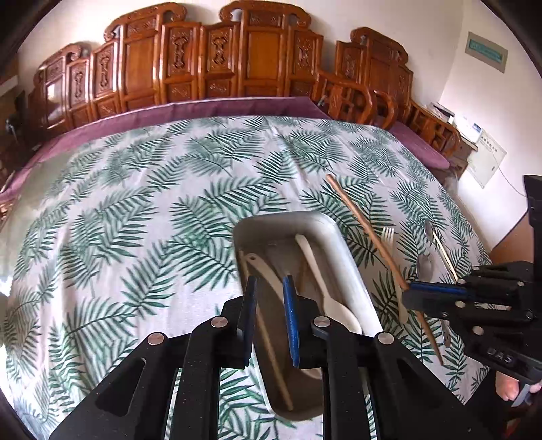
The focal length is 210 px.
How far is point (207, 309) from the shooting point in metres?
0.21

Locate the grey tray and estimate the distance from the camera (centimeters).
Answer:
(352, 271), 20.9 centimeters

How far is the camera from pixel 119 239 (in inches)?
9.74

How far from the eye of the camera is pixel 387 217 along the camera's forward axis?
34.3cm

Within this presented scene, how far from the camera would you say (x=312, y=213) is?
0.810 ft

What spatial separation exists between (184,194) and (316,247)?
8.72 inches

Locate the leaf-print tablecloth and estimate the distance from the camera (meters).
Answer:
(135, 219), 0.272 meters

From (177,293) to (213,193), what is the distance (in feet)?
0.56

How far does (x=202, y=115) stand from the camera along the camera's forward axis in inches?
30.39

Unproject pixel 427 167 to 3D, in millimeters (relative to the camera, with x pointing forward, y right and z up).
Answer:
(873, 867, 349)

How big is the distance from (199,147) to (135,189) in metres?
0.17

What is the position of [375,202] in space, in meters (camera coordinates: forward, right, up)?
(0.364, 0.202, 0.055)

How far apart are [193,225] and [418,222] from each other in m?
0.42

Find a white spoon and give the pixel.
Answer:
(325, 287)

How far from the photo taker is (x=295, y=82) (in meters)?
1.00

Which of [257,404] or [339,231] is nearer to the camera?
[257,404]

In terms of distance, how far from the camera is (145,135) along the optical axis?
0.43 meters

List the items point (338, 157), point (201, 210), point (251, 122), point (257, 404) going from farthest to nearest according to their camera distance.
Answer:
point (251, 122), point (338, 157), point (201, 210), point (257, 404)

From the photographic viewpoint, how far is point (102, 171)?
0.34 m

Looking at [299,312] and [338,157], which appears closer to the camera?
[299,312]
